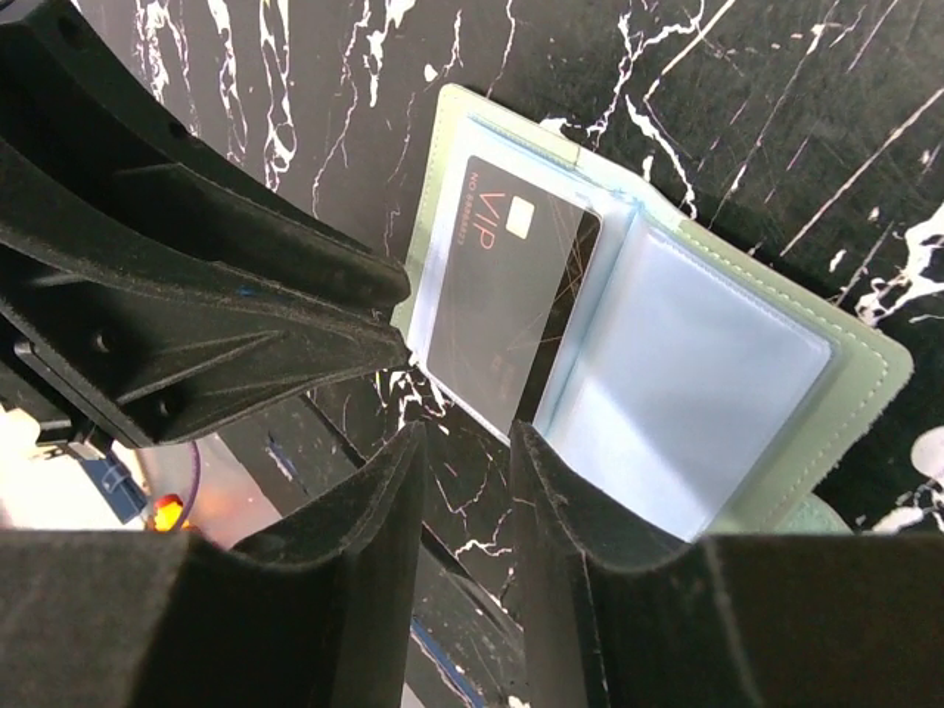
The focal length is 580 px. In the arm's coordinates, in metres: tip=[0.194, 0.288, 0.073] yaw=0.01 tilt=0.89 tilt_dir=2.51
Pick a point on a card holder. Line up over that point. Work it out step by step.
Card holder: at (705, 391)
Going straight down, the gripper lands at: (575, 383)
Gap right in the image ≈ 0.042 m
Gap up in the image ≈ 0.012 m
Image right, in the arm's axes = (cos(yaw), sin(yaw)) = (cos(0.01), sin(0.01)) = (1.000, 0.010)
Image up, in the arm's axes = (-sin(yaw), cos(yaw)) = (-0.010, 1.000)
Move = gap right × image right + gap up × image up = 0.042 × (1.000, 0.010) + 0.012 × (-0.010, 1.000) = (0.042, 0.012) m
Target = tip + move = (0.194, 0.288) + (0.042, 0.012) = (0.236, 0.300) m
Distance to move = √(0.042² + 0.012²) = 0.044 m
Already lined up (within 0.02 m)? 0.044 ≥ 0.02, so no
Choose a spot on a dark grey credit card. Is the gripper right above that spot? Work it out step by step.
Dark grey credit card: at (522, 242)
Going straight down, the gripper lands at: (575, 383)
Gap right in the image ≈ -0.025 m
Gap up in the image ≈ 0.040 m
Image right, in the arm's axes = (cos(yaw), sin(yaw)) = (cos(0.01), sin(0.01)) = (1.000, 0.010)
Image up, in the arm's axes = (-sin(yaw), cos(yaw)) = (-0.010, 1.000)
Move = gap right × image right + gap up × image up = -0.025 × (1.000, 0.010) + 0.040 × (-0.010, 1.000) = (-0.025, 0.040) m
Target = tip + move = (0.194, 0.288) + (-0.025, 0.040) = (0.169, 0.328) m
Distance to move = √((-0.025)² + 0.040²) = 0.047 m
Lined up (within 0.02 m)? 0.047 ≥ 0.02, so no
